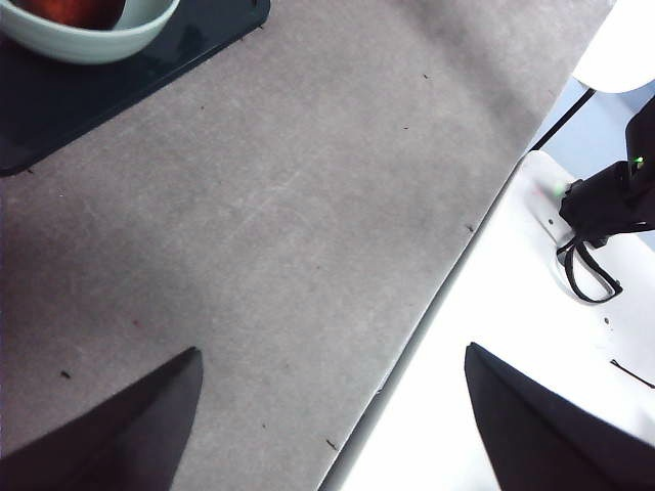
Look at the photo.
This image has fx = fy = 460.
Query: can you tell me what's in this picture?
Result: a grey speckled surface with a dark tray and a pale bowl holding something reddish at the top left, white surfaces and a black device with a strap on the right, and two dark gripper fingers at the bottom.
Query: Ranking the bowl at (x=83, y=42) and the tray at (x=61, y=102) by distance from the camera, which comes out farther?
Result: tray
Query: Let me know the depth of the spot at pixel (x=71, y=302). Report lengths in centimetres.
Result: 26.0
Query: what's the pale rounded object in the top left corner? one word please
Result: bowl
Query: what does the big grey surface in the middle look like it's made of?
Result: it looks like concrete or a stone-like laminate.
